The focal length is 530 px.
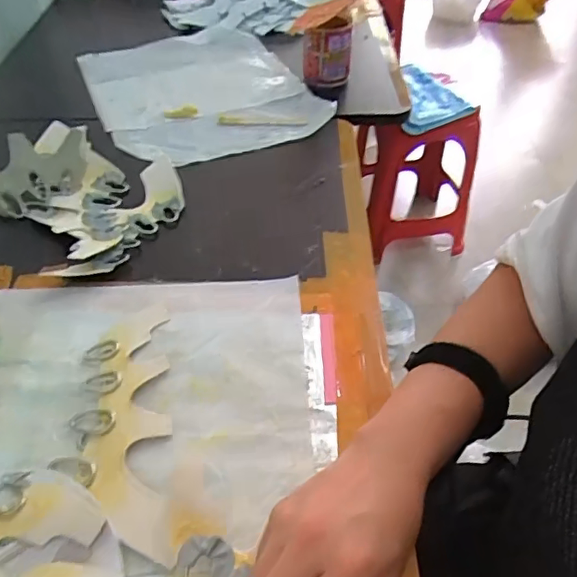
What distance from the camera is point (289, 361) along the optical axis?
1.341ft

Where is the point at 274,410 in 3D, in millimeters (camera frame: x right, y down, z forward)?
(-10, 90, 373)

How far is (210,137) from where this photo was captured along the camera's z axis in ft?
2.194

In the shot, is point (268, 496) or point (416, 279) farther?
point (416, 279)

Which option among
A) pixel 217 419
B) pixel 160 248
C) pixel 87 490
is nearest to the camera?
pixel 87 490

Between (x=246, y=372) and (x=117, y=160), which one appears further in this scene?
(x=117, y=160)

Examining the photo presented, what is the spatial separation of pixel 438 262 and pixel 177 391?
146.4cm

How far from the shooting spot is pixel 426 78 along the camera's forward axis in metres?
1.604

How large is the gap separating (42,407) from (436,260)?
1.514 meters

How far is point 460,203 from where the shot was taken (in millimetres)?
1681

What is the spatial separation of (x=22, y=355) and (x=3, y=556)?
16.6cm

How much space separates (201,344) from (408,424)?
183 mm

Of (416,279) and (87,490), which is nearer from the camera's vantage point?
(87,490)

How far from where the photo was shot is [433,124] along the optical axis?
1.477 meters

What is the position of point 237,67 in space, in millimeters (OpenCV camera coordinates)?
(-77, -320, 836)

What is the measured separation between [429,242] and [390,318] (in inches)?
16.48

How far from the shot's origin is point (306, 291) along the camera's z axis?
47.1 cm

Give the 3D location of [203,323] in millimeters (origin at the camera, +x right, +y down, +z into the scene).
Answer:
(-71, 31, 438)

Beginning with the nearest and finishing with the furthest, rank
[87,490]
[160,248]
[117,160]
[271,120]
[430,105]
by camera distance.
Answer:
[87,490], [160,248], [117,160], [271,120], [430,105]

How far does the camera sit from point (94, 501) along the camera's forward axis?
31.1 cm

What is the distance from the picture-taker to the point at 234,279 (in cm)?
48.2

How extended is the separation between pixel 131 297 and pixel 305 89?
0.444 m

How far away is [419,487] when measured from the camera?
0.282m
